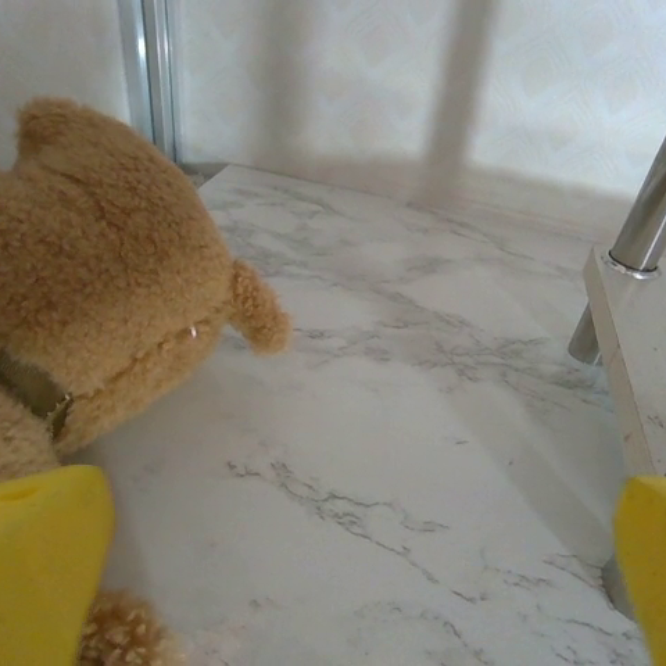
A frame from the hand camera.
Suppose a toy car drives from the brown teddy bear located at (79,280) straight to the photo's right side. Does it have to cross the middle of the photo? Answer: yes
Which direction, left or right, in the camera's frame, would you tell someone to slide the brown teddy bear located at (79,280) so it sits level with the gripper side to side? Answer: right
